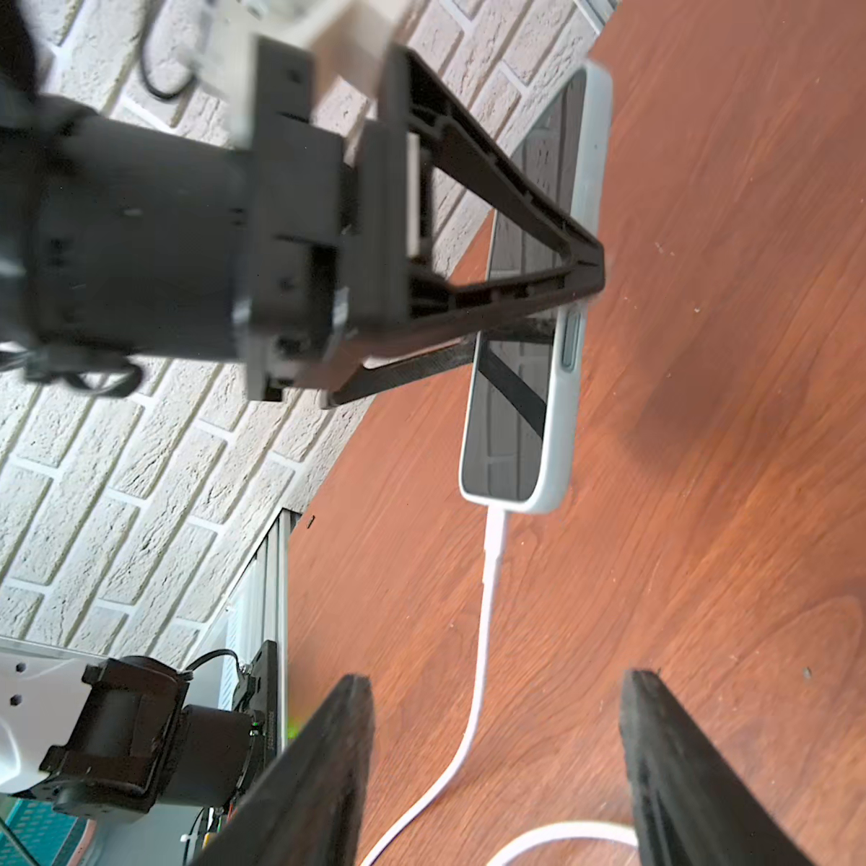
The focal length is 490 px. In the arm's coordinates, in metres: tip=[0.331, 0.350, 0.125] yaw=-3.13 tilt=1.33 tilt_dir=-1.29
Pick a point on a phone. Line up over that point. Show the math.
Phone: pixel (506, 434)
Where the gripper would land: (758, 780)
Gap right in the picture ≈ -0.025 m
Gap up in the picture ≈ 0.097 m
Picture right, in the arm's axes = (cos(yaw), sin(yaw)) = (cos(-3.13), sin(-3.13)) = (-1.000, -0.012)
Picture up, in the arm's axes = (-sin(yaw), cos(yaw)) = (0.012, -1.000)
Move = gap right × picture right + gap up × picture up = -0.025 × (-1.000, -0.012) + 0.097 × (0.012, -1.000) = (0.026, -0.097) m
Goal = tip + move = (0.331, 0.350) + (0.026, -0.097) = (0.357, 0.253) m
Distance to move = √(0.026² + (-0.097)²) = 0.100 m
Lined up before the move (within 0.02 m)? 0.100 ≥ 0.02, so no
